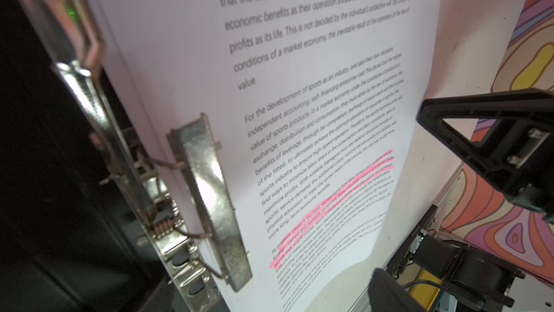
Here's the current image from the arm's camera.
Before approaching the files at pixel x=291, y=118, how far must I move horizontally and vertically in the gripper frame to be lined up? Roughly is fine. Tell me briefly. You'd move 1 centimetre to the right and 5 centimetres up.
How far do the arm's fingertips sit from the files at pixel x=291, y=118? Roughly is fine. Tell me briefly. Distance is 7 centimetres.
